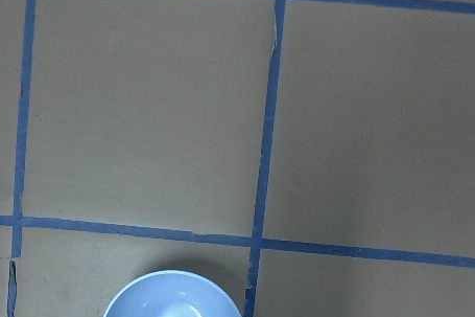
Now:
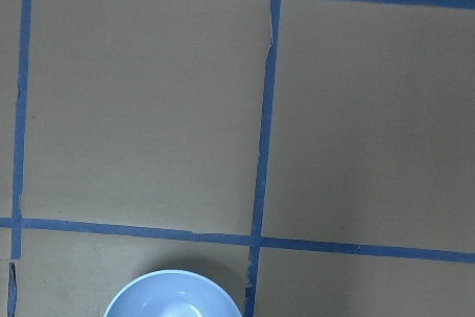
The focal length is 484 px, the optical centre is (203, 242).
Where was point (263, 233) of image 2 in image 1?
[264, 235]
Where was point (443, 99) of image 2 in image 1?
[446, 104]
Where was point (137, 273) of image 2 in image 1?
[137, 273]
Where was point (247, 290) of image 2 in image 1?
[248, 291]
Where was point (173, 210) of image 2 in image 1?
[175, 211]
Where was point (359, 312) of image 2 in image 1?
[359, 315]
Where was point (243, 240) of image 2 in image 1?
[244, 241]
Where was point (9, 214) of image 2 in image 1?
[11, 213]
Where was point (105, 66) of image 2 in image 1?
[109, 65]
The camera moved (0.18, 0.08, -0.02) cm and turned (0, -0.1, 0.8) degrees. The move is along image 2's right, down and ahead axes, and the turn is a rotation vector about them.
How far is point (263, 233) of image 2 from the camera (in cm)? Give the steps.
In image 1: (264, 235)
Lens distortion: small
Without the rotation = (264, 235) rotated by (0, 0.1, -0.8) degrees = (265, 234)
Disparity in x = 265 − 263 = 2 px, too small to triangulate
Depth ≈ 48.0 cm
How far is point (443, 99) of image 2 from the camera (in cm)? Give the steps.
In image 1: (446, 104)
Lens distortion: small
Without the rotation = (446, 104) rotated by (0, 0.1, -0.8) degrees = (445, 100)
Disparity in x = 445 − 443 = 2 px, too small to triangulate
Depth ≈ 45.9 cm
